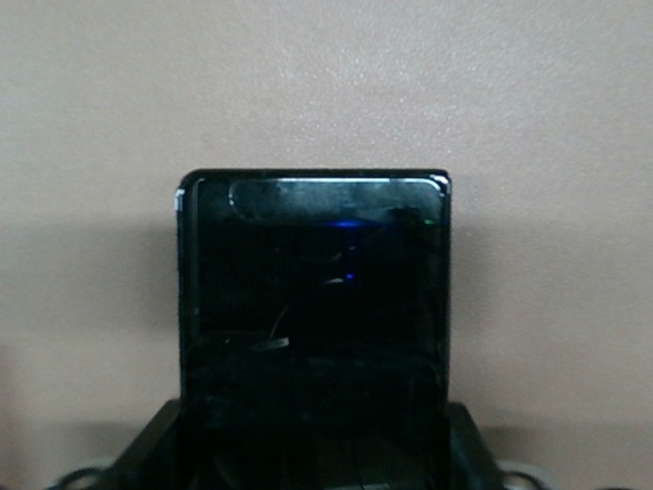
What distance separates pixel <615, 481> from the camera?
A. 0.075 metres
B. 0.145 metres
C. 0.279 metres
B
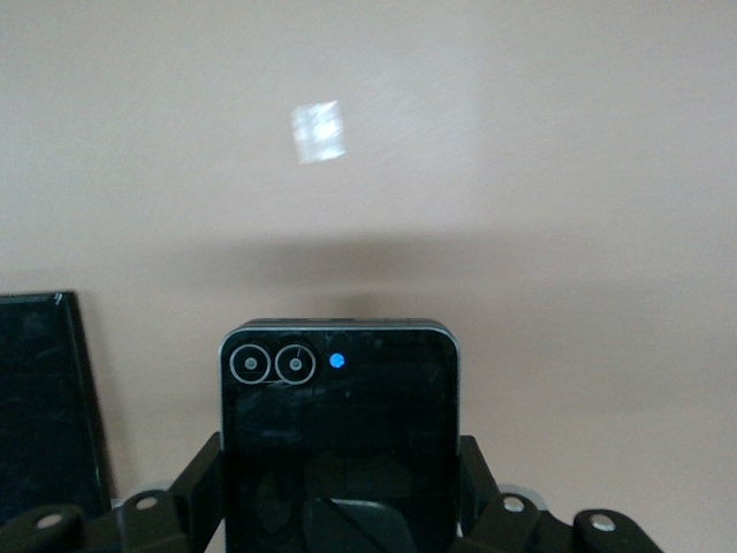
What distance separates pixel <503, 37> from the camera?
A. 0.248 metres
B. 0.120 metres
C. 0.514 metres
A
